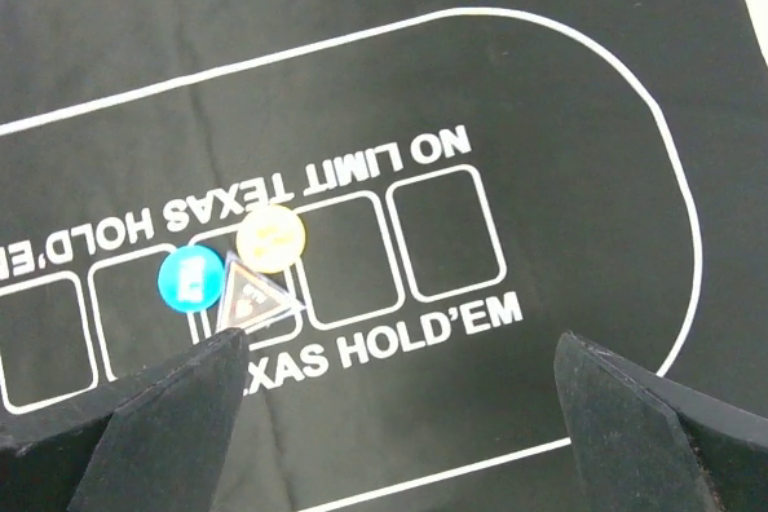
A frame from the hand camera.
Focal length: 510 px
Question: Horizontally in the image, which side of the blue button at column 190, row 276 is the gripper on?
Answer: right

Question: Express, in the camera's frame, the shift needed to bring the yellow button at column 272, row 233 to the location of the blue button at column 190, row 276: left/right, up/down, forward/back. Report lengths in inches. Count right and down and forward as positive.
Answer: [-2.4, 1.3, -0.2]

